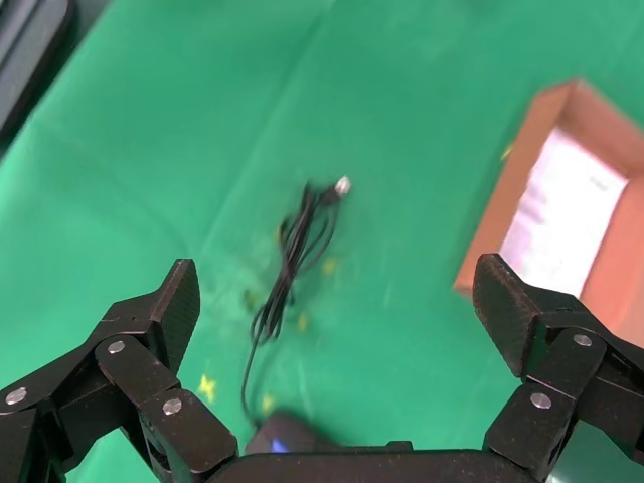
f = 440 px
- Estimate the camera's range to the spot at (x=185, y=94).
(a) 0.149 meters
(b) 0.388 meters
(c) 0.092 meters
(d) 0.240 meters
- b
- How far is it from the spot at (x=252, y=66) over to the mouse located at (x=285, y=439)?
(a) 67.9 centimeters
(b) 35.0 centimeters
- b
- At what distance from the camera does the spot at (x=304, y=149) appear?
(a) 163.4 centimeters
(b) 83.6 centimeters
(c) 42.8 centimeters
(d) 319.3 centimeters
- c
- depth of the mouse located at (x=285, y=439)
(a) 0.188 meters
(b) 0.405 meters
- b
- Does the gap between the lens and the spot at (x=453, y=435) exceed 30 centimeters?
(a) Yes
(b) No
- a
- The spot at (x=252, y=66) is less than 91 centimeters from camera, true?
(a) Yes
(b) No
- a
